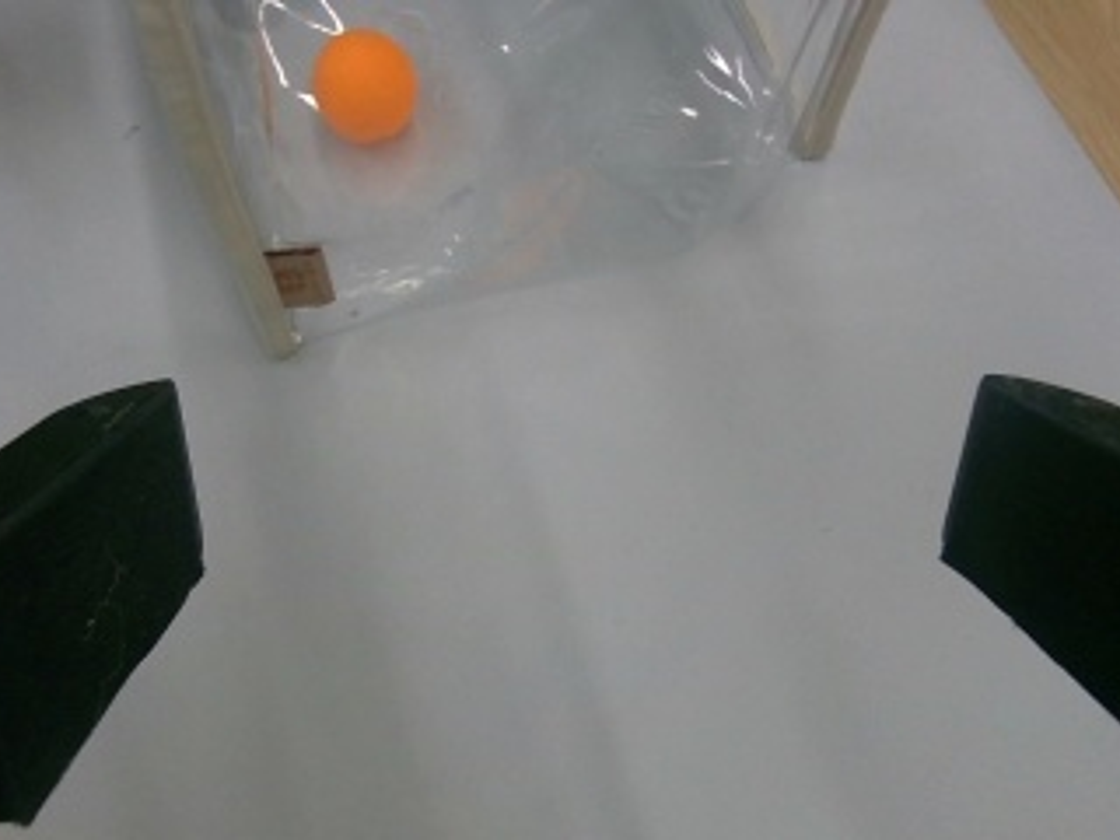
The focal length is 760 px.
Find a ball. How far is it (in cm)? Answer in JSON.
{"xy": [365, 85], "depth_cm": 28.7}
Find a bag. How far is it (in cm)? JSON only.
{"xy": [565, 159], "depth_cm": 30.9}
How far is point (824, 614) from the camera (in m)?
0.255
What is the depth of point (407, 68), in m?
0.294
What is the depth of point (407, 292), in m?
0.293
